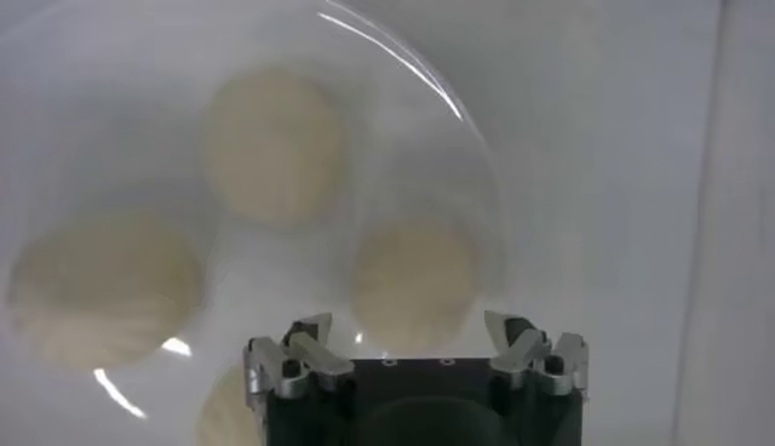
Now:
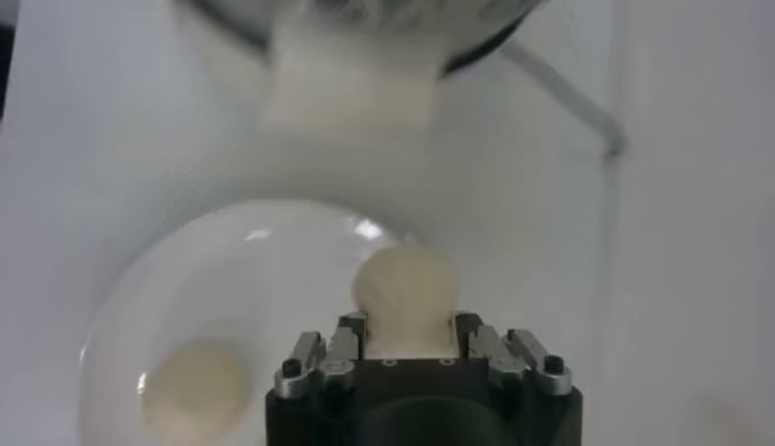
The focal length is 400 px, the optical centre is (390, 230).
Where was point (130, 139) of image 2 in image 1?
out of view
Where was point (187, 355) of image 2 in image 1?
[70, 233]
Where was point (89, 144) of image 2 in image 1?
out of view
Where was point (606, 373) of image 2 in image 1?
[631, 275]
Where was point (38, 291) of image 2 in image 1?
out of view
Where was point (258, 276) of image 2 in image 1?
[175, 123]
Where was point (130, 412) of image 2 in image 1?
out of view
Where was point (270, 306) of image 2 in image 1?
[194, 166]
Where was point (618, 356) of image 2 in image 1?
[645, 255]
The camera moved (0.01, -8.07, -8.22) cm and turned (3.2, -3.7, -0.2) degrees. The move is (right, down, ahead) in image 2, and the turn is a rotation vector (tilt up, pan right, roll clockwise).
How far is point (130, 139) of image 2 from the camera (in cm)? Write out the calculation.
In image 1: out of view, so can't triangulate
Depth ≈ 29.0 cm
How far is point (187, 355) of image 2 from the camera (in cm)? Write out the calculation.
In image 1: (70, 233)
Lens distortion: small
With the camera's turn undone = (70, 233) rotated by (-3.2, 3.7, 0.2) degrees = (110, 254)
Disparity in y = 254 − 355 = -101 px
Pixels from centre = 254 − 230 = 24 px
Depth = (focal length × move down − pixels from centre × move ahead) / disparity = (400 × (-8.07) − 24 × (-8.22)) / (-101) = (-3228 − (-197.28)) / (-101) = -3030.72 / (-101) = 30.0 cm
